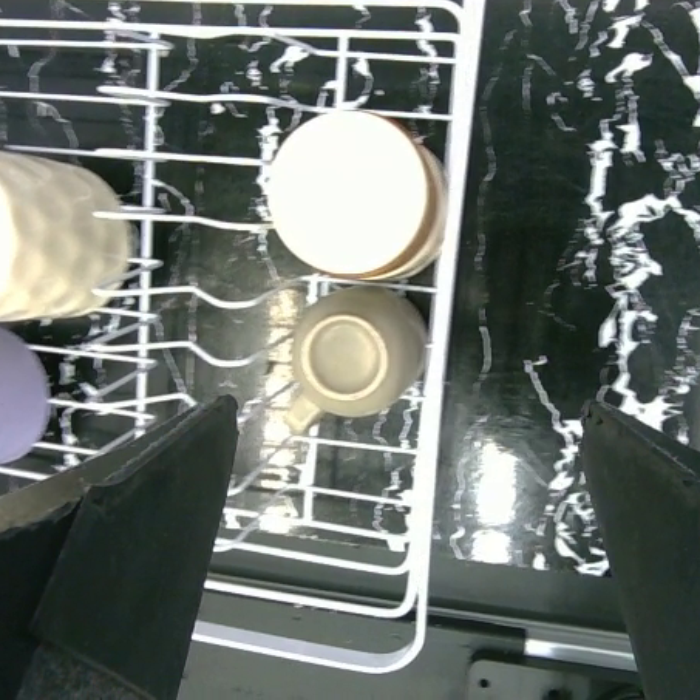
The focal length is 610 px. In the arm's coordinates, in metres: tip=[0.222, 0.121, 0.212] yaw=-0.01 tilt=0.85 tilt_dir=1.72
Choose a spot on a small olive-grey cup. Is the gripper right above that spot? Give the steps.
Small olive-grey cup: pixel (356, 353)
Going straight down, the gripper lands at: (469, 356)
Gap right in the picture ~ -0.045 m
Gap up in the picture ~ 0.008 m
Picture right, in the arm's axes = (cos(yaw), sin(yaw)) = (cos(-0.01), sin(-0.01)) = (1.000, -0.010)
Picture up, in the arm's axes = (-sin(yaw), cos(yaw)) = (0.010, 1.000)
Move = gap right * picture right + gap up * picture up = -0.045 * (1.000, -0.010) + 0.008 * (0.010, 1.000) = (-0.045, 0.008) m
New position = tip + move = (0.222, 0.121) + (-0.045, 0.008) = (0.177, 0.129) m
Length of the move = sqrt((-0.045)**2 + 0.008**2) = 0.046 m
Lined up (within 0.02 m)? 0.046 >= 0.02, so no
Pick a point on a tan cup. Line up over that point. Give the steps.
Tan cup: pixel (356, 193)
Going straight down, the gripper lands at: (469, 356)
Gap right in the picture ~ -0.035 m
Gap up in the picture ~ 0.073 m
Picture right, in the arm's axes = (cos(yaw), sin(yaw)) = (cos(-0.01), sin(-0.01)) = (1.000, -0.010)
Picture up, in the arm's axes = (-sin(yaw), cos(yaw)) = (0.010, 1.000)
Move = gap right * picture right + gap up * picture up = -0.035 * (1.000, -0.010) + 0.073 * (0.010, 1.000) = (-0.034, 0.073) m
New position = tip + move = (0.222, 0.121) + (-0.034, 0.073) = (0.188, 0.194) m
Length of the move = sqrt((-0.034)**2 + 0.073**2) = 0.081 m
Lined up to begin with (within 0.02 m)? 0.081 >= 0.02, so no
